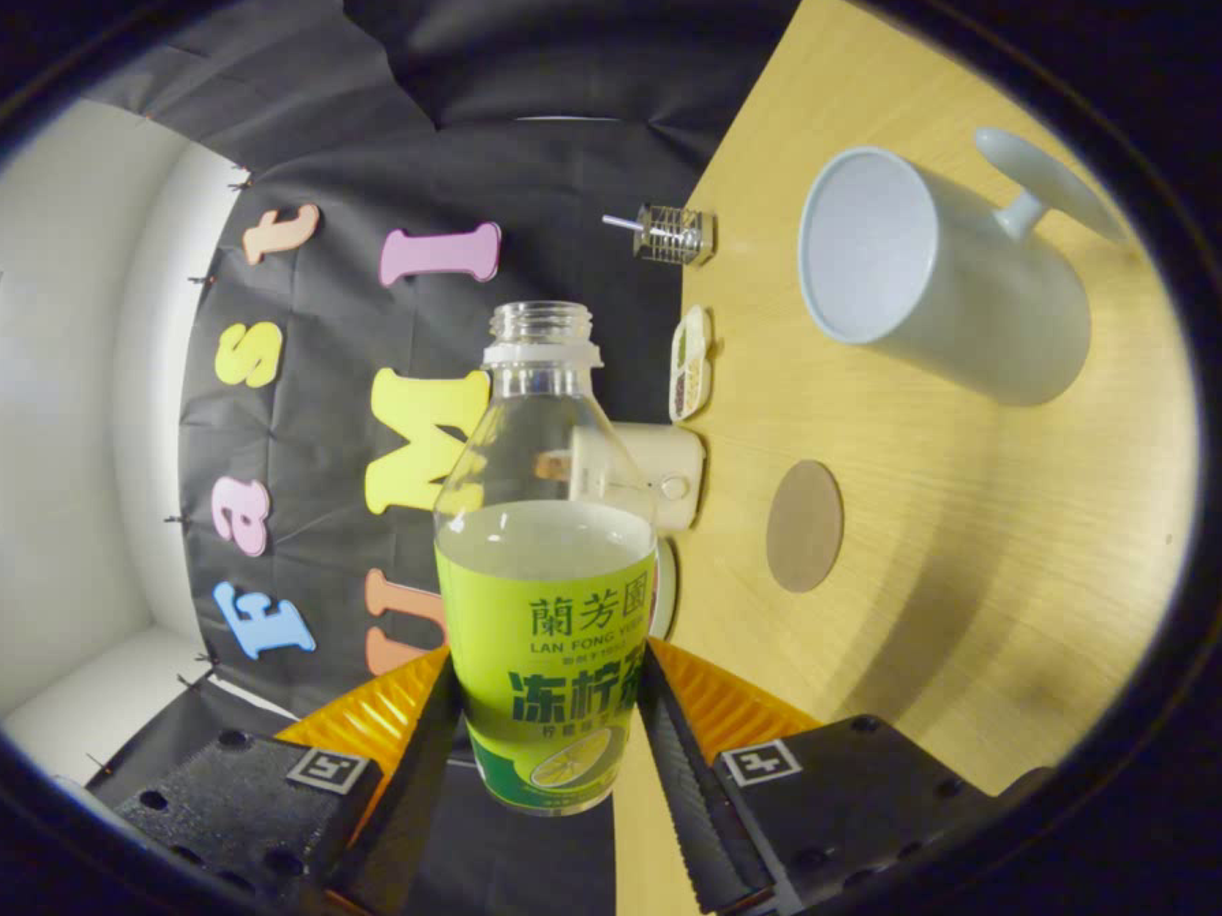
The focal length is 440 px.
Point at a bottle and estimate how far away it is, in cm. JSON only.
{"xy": [542, 500], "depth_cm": 9.6}
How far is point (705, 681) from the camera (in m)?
0.100
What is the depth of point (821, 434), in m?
0.261
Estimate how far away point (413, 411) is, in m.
0.846
